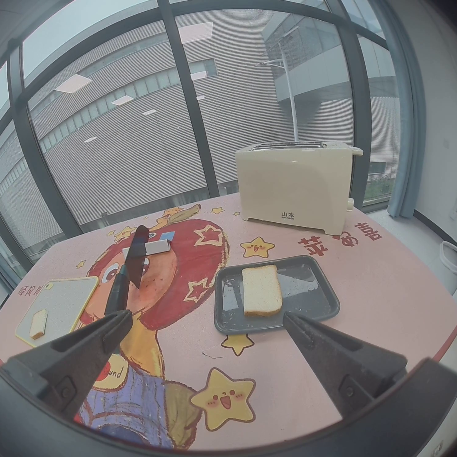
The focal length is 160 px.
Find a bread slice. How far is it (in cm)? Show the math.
Position in the image: (263, 295)
Opposite edges: (243, 292), (280, 289)
Size in the image = sqrt((280 - 243)**2 + (292 - 289)**2) = 37 px
Physical size ~ 5.0 cm
Distance = focal length * physical size / size in the image = 160 * 5.0 / 37 = 21.6 cm
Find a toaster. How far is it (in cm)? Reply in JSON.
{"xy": [298, 184], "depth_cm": 26.1}
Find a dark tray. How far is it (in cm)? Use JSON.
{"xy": [308, 294], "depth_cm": 19.2}
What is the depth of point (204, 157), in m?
1.05
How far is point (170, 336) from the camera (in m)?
0.19
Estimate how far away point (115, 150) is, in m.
1.08
